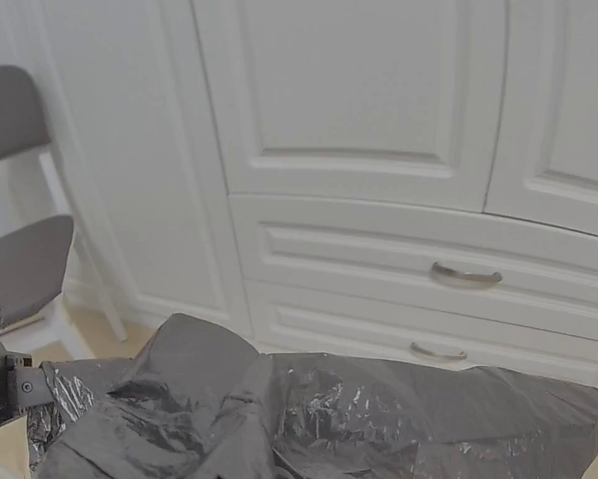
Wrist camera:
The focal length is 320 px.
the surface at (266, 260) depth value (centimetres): 60.5
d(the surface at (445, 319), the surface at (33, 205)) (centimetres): 106.5
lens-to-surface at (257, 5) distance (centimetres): 39.2
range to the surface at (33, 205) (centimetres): 74.8
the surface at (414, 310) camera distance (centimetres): 55.5
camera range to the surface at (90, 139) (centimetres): 57.9
